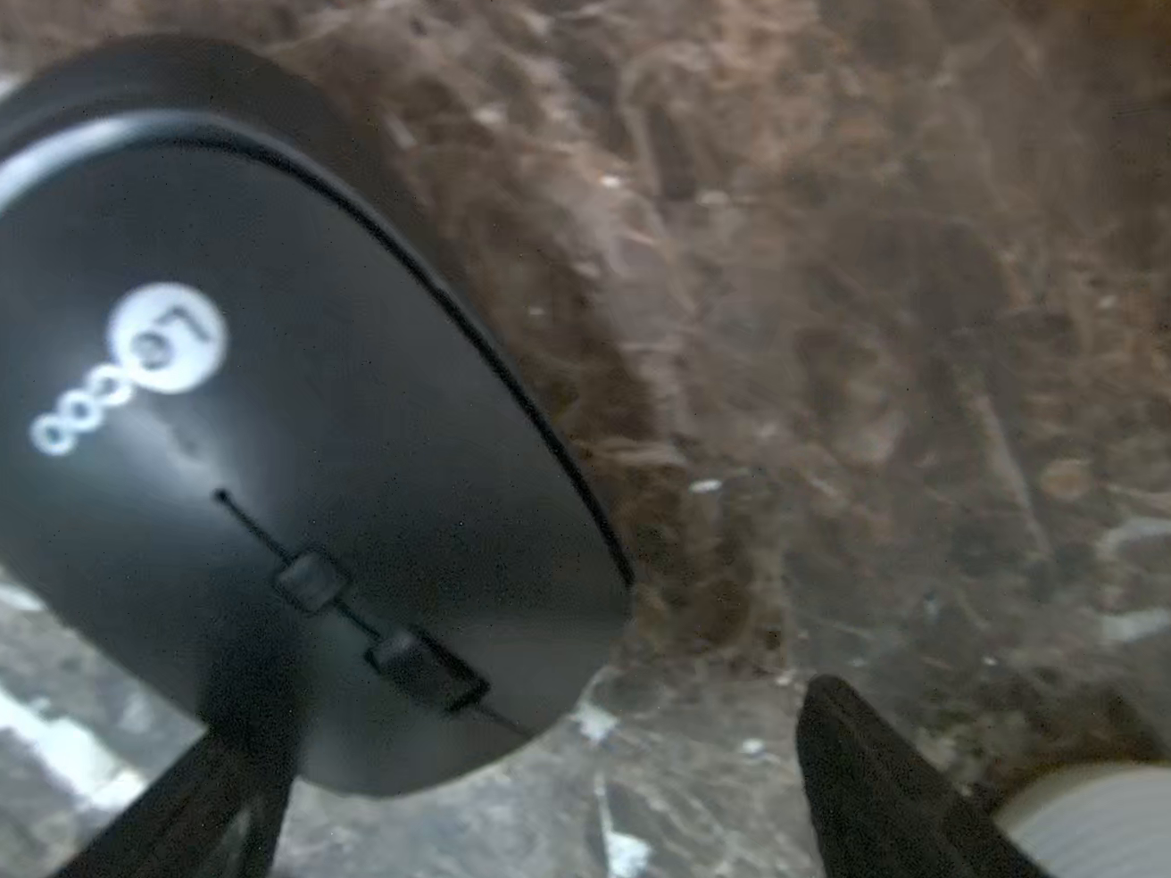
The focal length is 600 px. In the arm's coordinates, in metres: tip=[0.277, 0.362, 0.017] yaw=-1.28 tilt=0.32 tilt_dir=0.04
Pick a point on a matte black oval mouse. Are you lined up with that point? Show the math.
Matte black oval mouse: at (221, 416)
Where the gripper would land: (548, 690)
Offset right in the image ≈ -0.036 m
Offset up in the image ≈ 0.050 m
Image right, in the arm's axes = (cos(yaw), sin(yaw)) = (cos(-1.28), sin(-1.28)) = (0.287, -0.958)
Image up, in the arm's axes = (-sin(yaw), cos(yaw)) = (0.958, 0.287)
Move = offset right * image right + offset up * image up = -0.036 * (0.287, -0.958) + 0.050 * (0.958, 0.287) = (0.038, 0.049) m
Target = tip + move = (0.277, 0.362) + (0.038, 0.049) = (0.315, 0.411) m
Length of the move = sqrt(0.038^2 + 0.049^2) = 0.062 m
Lined up (within 0.02 m)? 0.062 >= 0.02, so no
